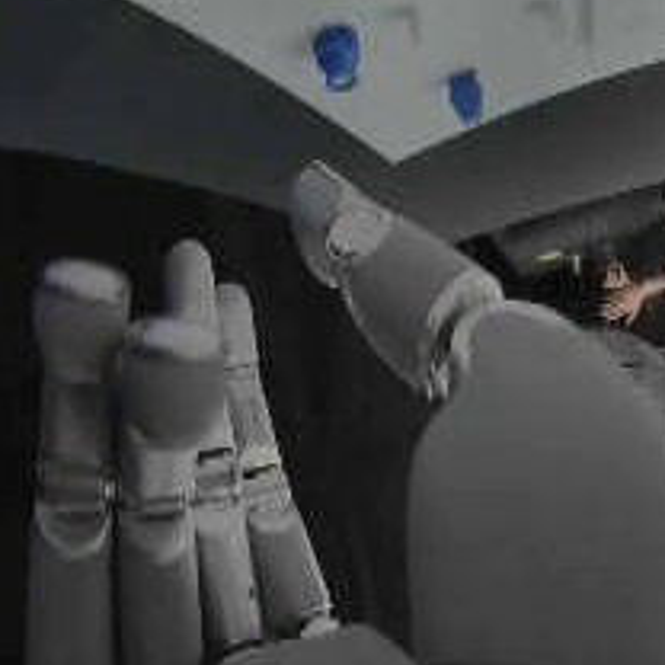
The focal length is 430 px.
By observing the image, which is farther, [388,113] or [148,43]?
[388,113]

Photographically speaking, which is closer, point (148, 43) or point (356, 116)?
point (148, 43)

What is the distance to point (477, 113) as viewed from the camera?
24.2 centimetres

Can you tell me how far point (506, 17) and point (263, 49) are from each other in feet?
0.413

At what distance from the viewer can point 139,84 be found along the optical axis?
0.648 ft

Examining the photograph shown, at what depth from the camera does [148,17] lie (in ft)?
0.516

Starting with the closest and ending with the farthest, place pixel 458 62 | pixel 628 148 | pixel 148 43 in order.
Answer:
pixel 148 43, pixel 458 62, pixel 628 148

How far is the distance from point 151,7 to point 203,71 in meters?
0.055

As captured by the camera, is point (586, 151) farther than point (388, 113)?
Yes

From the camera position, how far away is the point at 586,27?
0.197 meters

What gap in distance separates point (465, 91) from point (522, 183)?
305 mm

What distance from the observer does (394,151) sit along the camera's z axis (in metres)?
0.341

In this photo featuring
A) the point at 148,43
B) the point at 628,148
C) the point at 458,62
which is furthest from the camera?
the point at 628,148

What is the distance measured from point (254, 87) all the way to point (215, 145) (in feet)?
0.203

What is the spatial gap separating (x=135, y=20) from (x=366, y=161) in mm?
235

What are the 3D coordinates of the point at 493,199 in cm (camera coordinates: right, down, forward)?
(21.6, -14.6, 55.0)

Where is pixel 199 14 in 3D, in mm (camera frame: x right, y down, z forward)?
(-56, -109, 161)

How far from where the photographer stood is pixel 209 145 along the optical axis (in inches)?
11.00

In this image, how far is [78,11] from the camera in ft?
0.457

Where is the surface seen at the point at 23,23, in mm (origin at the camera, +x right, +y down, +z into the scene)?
(-123, -102, 132)

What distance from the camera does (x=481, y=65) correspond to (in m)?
0.238

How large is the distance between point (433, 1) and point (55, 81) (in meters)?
0.181

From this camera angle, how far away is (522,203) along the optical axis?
584mm
